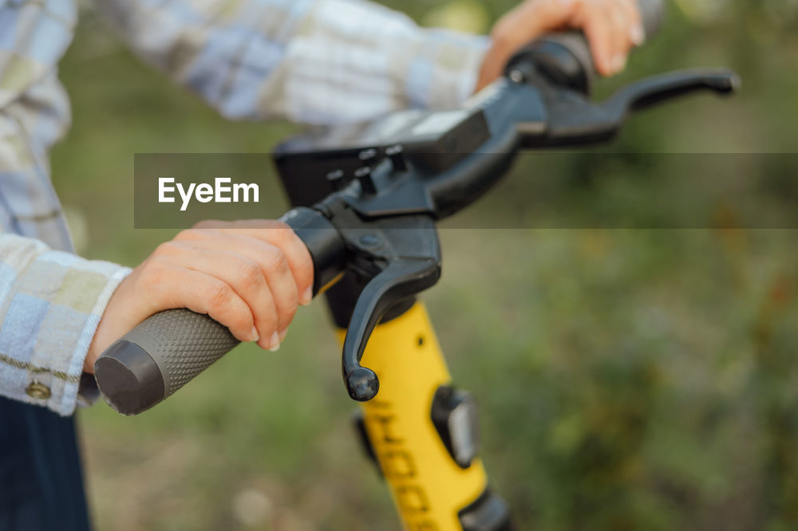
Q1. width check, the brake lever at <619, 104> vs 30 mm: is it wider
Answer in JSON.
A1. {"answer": false}

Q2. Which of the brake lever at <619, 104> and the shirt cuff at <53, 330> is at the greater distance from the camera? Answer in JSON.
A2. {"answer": "brake lever"}

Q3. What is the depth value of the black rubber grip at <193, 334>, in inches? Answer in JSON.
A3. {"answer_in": 22.8}

